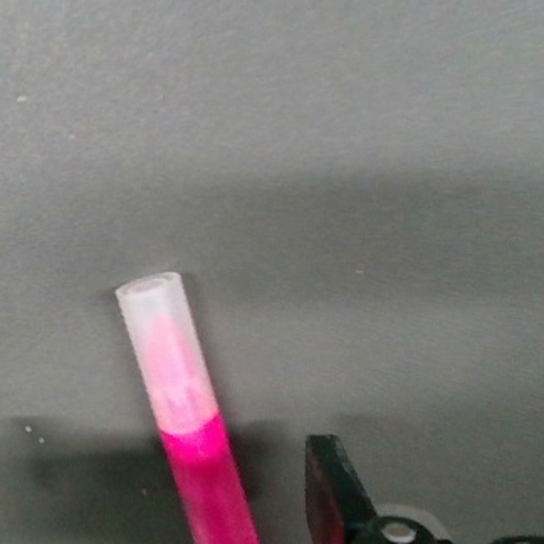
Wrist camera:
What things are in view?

A pink marker with a cap and part of a dark gripper are in view on a plain surface.

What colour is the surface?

The surface is grey.

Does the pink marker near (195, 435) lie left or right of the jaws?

Right.

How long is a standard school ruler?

About 30 centimetres.

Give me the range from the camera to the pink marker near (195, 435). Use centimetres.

15.4 cm.

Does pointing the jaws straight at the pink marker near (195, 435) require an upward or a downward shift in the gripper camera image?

Up.

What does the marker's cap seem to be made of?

It seems to be made of translucent plastic.

